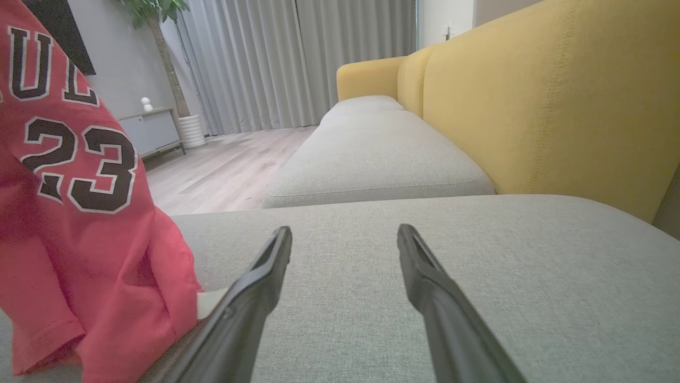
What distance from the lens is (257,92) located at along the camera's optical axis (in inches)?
136.61

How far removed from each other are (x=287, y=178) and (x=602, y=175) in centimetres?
65.9

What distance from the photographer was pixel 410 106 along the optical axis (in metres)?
1.720

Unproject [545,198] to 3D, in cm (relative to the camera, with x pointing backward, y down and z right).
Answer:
(-39.8, -2.2, 31.7)

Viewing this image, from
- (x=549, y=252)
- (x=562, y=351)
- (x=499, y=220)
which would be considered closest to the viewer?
(x=562, y=351)

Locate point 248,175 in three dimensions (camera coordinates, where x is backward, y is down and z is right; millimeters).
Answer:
(-1898, -273, -666)

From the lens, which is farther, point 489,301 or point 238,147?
point 238,147

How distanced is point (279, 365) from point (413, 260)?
157 millimetres

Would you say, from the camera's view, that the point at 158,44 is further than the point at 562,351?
Yes

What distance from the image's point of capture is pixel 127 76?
2.482 m

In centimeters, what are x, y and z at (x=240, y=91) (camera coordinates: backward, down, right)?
(-348.5, -163.1, -133.7)

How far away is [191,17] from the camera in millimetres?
3125

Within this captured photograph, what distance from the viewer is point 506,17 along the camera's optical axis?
0.635 m

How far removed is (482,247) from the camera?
28.6 cm

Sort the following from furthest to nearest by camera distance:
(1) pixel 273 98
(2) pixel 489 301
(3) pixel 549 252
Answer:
1. (1) pixel 273 98
2. (3) pixel 549 252
3. (2) pixel 489 301

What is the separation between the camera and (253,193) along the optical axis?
61.83 inches

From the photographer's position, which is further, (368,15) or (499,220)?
(368,15)

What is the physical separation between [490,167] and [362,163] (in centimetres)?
31.3

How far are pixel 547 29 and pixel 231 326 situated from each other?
64.5 cm

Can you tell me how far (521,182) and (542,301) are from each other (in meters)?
0.410

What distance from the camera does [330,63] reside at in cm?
327.9

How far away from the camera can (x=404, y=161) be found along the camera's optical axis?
644 mm

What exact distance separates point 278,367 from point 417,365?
9.9 centimetres
